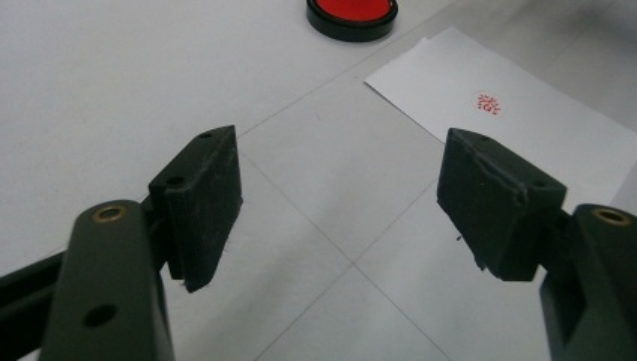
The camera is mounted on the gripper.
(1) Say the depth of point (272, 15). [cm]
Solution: 24.6 cm.
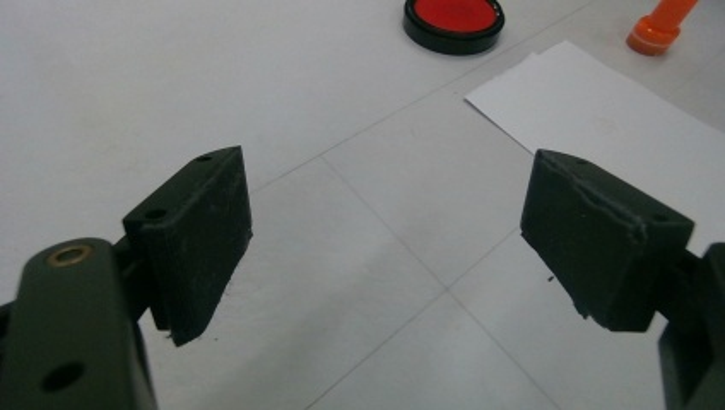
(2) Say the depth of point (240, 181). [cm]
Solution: 10.0 cm.
